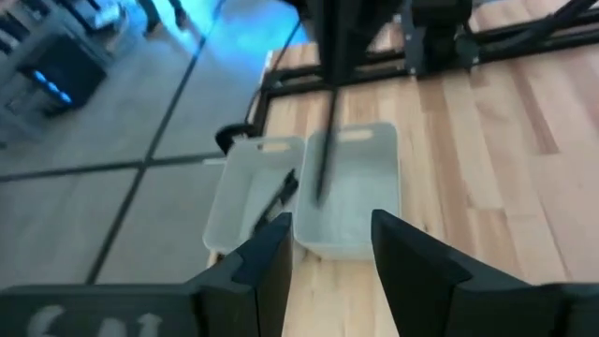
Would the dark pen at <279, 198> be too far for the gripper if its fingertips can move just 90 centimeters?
no

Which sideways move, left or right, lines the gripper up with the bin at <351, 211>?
right

